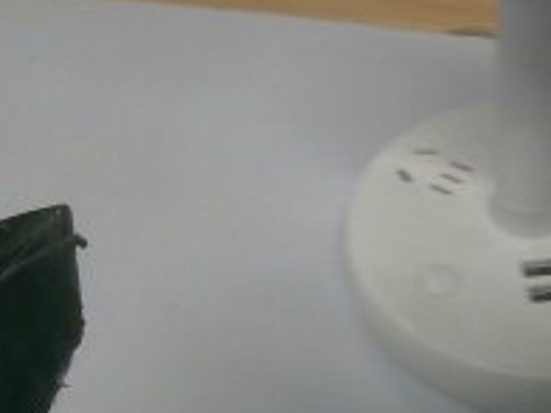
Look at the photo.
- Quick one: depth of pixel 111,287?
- 244 millimeters
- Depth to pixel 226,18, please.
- 377 millimeters
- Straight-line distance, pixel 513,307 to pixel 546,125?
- 51 millimeters
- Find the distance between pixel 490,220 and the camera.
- 187 millimeters
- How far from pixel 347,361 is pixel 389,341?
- 25 millimeters
